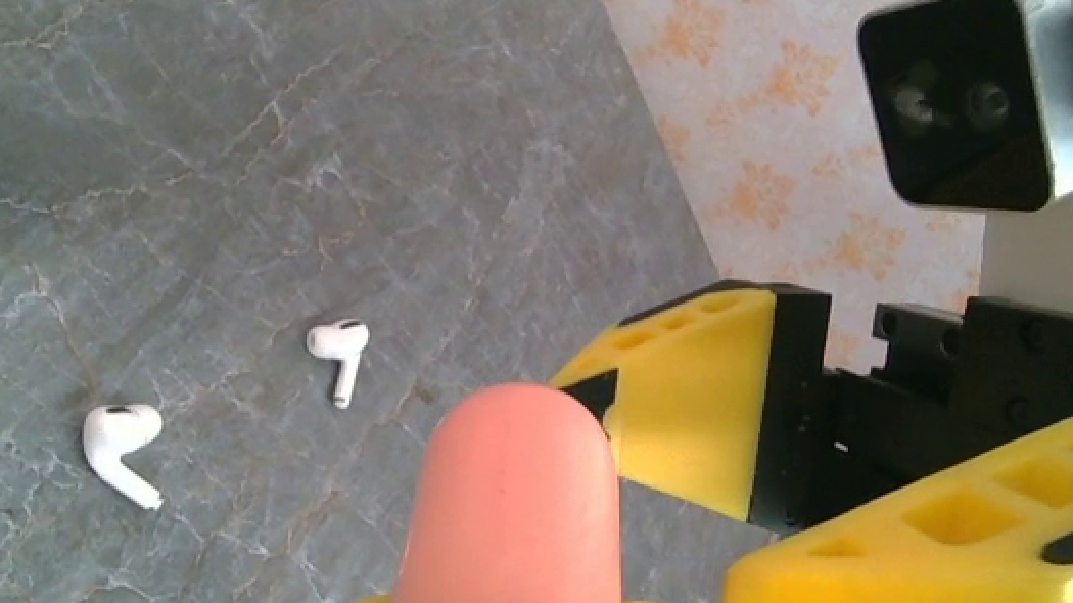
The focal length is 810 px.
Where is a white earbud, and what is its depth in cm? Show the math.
Position in the image: (115, 432)
Edge pixels: (122, 405), (122, 493)
Apparent size = 493 - 405 = 88 px
Actual size ≈ 2.5 cm
Distance = focal length · actual size / apparent size = 810 · 2.5 / 88 = 23.0 cm
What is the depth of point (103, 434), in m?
0.221
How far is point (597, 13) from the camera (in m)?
0.585
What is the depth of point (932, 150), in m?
0.153
